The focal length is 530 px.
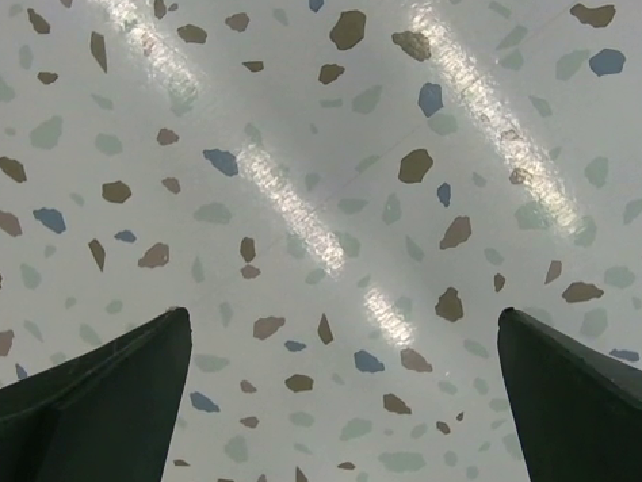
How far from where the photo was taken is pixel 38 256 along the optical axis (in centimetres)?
30.2

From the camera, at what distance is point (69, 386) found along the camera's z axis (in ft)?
0.298

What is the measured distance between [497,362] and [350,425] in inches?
3.70

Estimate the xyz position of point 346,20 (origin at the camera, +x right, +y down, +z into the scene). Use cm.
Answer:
(1.2, -10.1, 24.6)

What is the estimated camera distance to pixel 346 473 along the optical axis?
32.3 centimetres

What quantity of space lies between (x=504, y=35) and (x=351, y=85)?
7.3cm

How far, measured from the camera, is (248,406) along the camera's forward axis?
12.45 inches

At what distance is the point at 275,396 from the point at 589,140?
21.8cm

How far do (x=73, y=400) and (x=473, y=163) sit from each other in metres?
0.216

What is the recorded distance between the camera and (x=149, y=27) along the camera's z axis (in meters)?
0.258

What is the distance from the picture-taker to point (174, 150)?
275 mm

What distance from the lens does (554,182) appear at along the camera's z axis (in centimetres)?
25.6

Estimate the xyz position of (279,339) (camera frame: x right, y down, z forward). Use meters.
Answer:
(-0.023, 0.055, 0.300)

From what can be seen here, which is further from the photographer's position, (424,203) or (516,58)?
(424,203)

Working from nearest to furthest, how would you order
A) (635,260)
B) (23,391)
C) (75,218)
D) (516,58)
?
(23,391)
(516,58)
(635,260)
(75,218)

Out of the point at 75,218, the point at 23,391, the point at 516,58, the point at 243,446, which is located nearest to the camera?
the point at 23,391

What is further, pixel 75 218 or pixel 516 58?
pixel 75 218

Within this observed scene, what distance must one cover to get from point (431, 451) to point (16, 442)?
0.917 ft

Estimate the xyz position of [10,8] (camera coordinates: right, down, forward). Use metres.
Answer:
(-0.149, -0.111, 0.263)

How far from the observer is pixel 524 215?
263mm

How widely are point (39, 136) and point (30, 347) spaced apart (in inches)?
4.99

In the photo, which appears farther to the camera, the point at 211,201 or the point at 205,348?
the point at 205,348

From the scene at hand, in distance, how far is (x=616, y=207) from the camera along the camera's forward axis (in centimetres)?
25.6
